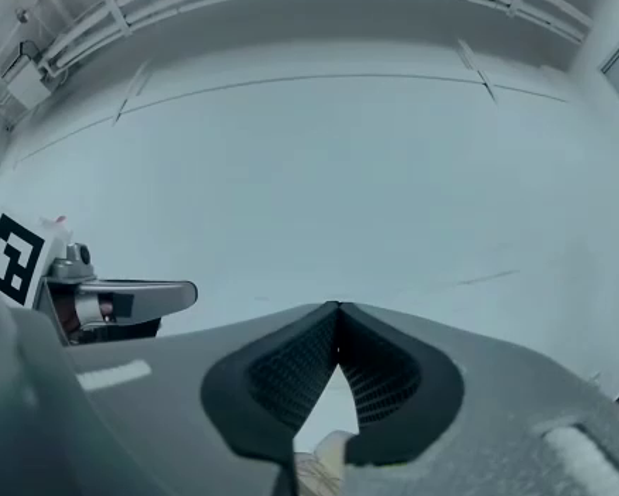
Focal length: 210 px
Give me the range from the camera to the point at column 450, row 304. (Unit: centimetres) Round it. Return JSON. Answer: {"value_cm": 65}
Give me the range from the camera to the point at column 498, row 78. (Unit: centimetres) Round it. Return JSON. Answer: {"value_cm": 73}
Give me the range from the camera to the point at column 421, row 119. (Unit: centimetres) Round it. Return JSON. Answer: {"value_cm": 77}
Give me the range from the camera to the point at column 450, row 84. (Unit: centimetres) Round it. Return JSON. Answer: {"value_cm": 77}
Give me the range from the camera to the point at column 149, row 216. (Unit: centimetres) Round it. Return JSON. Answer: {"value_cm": 88}
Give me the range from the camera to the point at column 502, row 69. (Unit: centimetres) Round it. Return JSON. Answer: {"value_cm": 75}
